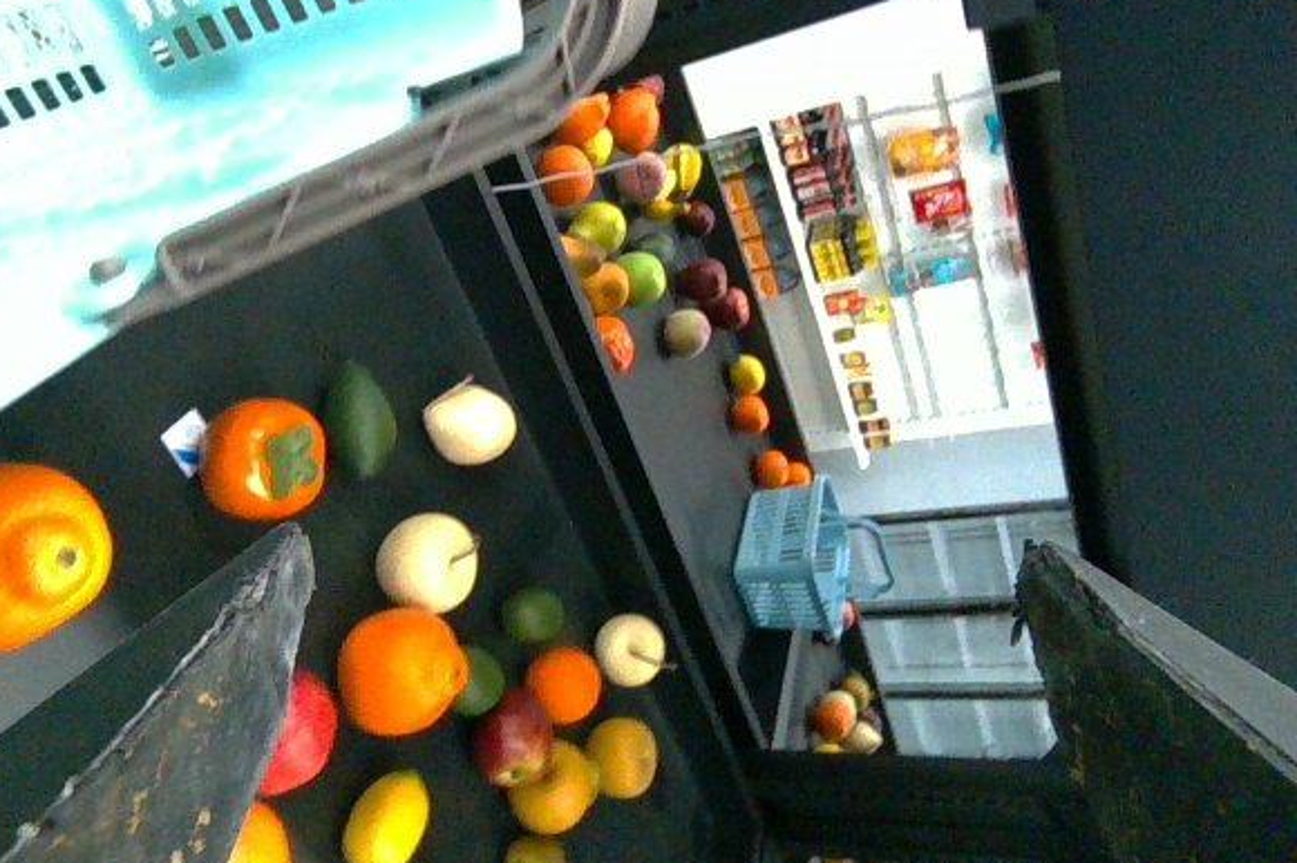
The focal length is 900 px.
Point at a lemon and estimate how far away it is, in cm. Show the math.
Location: (385, 828)
Edge pixels: (352, 809), (418, 842)
Size in pixels = √((418 - 352)² + (842 - 809)²) = 74 px
True size ≈ 5.6 cm
Distance from the camera = focal length × true size / size in pixels = 900 × 5.6 / 74 = 68.1 cm
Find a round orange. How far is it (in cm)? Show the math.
Location: (564, 678)
Edge pixels: (544, 650), (589, 712)
Size in pixels = √((589 - 544)² + (712 - 650)²) = 77 px
True size ≈ 7.7 cm
Distance from the camera = focal length × true size / size in pixels = 900 × 7.7 / 77 = 90.0 cm
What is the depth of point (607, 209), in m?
1.21
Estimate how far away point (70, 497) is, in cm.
44.6
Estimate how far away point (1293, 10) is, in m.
0.31
